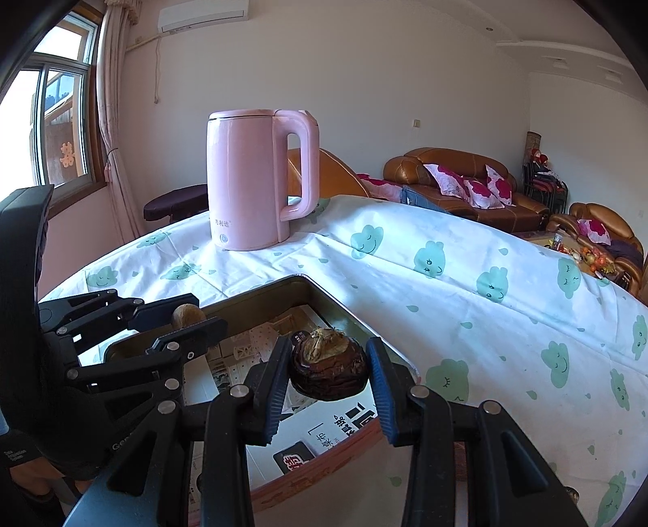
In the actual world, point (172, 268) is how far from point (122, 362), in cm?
Close to 28.7 cm.

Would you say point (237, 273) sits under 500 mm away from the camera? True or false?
True

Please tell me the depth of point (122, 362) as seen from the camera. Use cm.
About 8.6 cm.

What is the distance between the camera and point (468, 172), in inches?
Roughly 88.4 in from the viewpoint.

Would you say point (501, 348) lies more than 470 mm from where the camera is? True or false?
False

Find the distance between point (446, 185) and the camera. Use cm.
Close to 187.0 cm.

